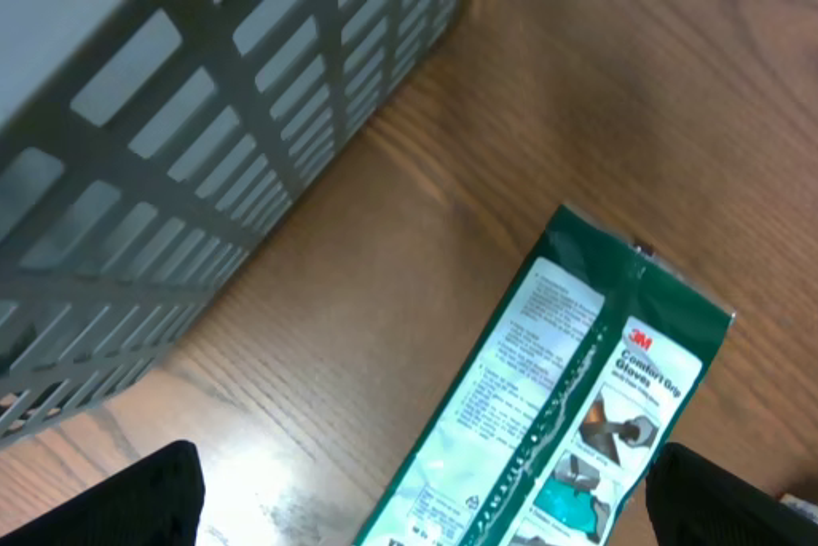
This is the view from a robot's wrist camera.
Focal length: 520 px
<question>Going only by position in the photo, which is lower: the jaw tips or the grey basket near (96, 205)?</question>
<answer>The jaw tips.</answer>
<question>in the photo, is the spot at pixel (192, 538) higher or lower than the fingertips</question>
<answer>Lower.</answer>
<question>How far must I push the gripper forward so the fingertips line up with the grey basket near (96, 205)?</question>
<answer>Approx. 0.050 m.</answer>
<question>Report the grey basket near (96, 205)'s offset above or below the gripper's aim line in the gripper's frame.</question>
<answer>Up 0.035 m.</answer>
